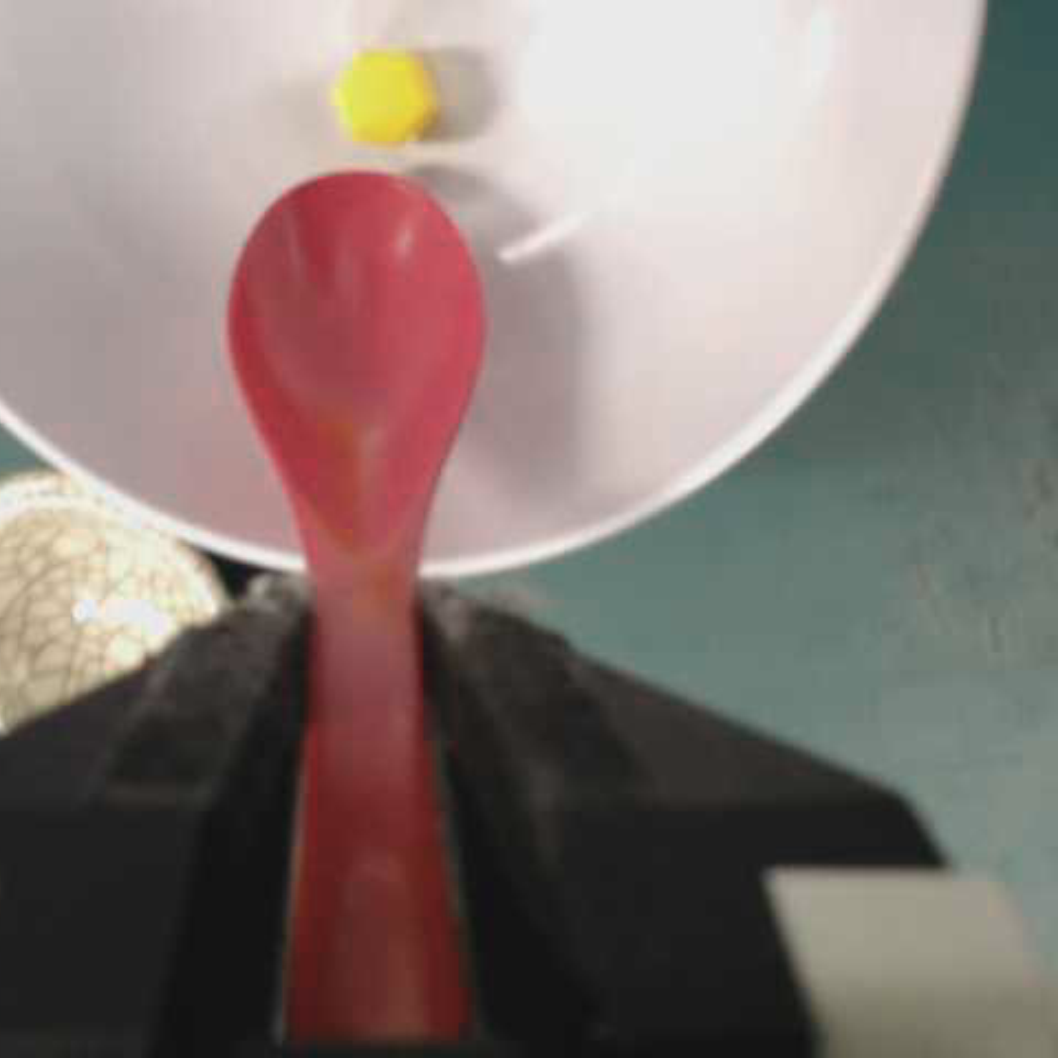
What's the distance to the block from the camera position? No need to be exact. 21 cm
